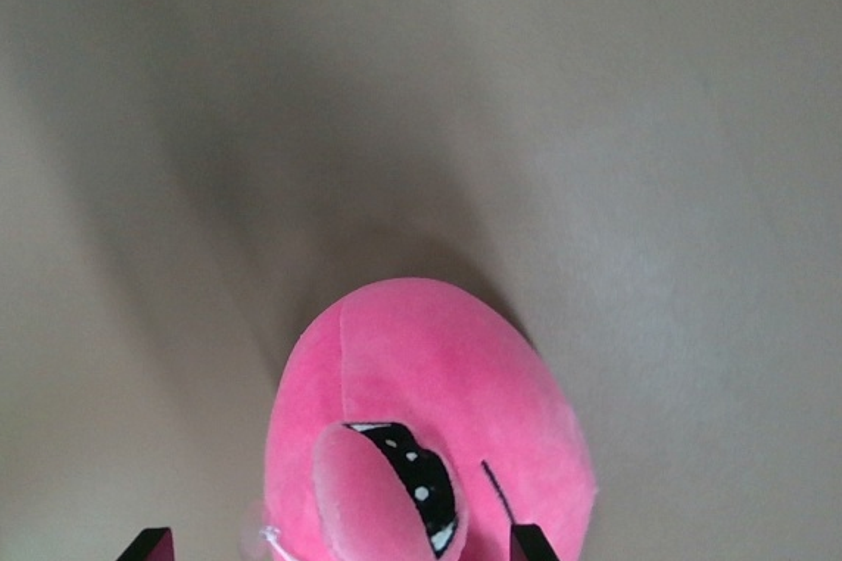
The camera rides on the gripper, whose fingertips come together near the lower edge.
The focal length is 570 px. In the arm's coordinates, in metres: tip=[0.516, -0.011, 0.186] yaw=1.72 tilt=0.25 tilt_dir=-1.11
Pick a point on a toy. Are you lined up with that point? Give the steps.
Toy: pixel (424, 432)
Spot straight below the gripper: (343, 533)
Gap right in the image ≈ 0.015 m
Gap up in the image ≈ 0.010 m
Image right, in the arm's axes = (cos(yaw), sin(yaw)) = (cos(1.72), sin(1.72)) = (-0.149, 0.989)
Image up, in the arm's axes = (-sin(yaw), cos(yaw)) = (-0.989, -0.149)
Move = gap right * image right + gap up * image up = 0.015 * (-0.149, 0.989) + 0.010 * (-0.989, -0.149) = (-0.012, 0.013) m
New position = tip + move = (0.516, -0.011) + (-0.012, 0.013) = (0.504, 0.002) m
Distance to move = sqrt((-0.012)^2 + 0.013^2) = 0.018 m
Lined up (within 0.02 m)? 0.018 < 0.02, so yes
